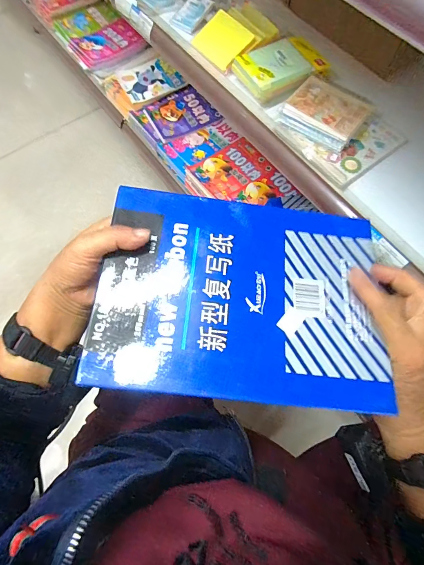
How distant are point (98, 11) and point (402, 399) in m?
1.50

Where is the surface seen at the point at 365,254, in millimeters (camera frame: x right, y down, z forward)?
(150, -27, 305)

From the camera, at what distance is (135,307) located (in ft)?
0.89

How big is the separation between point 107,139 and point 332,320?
1179 mm

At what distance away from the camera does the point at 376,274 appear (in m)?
0.29

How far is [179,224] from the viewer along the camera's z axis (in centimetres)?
30.3

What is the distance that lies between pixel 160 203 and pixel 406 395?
276mm

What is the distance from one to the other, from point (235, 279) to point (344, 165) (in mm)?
315

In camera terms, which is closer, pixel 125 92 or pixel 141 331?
pixel 141 331

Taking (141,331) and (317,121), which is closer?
(141,331)

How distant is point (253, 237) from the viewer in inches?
12.03

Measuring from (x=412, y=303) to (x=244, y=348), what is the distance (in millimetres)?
147

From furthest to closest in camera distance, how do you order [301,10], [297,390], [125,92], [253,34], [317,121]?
[125,92] > [301,10] > [253,34] > [317,121] > [297,390]

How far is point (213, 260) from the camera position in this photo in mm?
295

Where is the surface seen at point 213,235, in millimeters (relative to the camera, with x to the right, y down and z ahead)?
(1, -45, 302)

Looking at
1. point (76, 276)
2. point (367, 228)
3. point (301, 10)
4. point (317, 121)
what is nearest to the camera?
point (76, 276)

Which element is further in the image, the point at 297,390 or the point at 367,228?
the point at 367,228

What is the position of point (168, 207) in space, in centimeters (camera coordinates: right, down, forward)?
(-4.3, -7.4, 30.8)

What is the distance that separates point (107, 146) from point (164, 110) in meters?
0.40

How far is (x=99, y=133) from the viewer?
3.892 feet

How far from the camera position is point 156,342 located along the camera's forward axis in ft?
0.86

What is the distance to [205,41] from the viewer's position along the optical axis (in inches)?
22.96

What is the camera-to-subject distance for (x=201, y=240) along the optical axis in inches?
11.85
